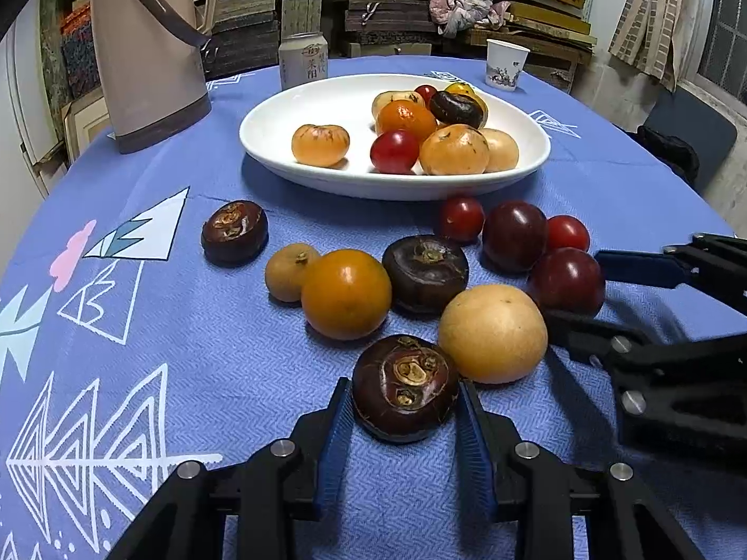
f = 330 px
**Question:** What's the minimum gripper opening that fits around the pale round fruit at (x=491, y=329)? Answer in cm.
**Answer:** 3.9 cm

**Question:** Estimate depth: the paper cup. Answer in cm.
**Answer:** 38.4 cm

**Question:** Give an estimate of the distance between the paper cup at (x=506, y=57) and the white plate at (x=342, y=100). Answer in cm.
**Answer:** 29.9 cm

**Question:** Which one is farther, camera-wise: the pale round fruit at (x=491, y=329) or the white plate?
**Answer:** The white plate

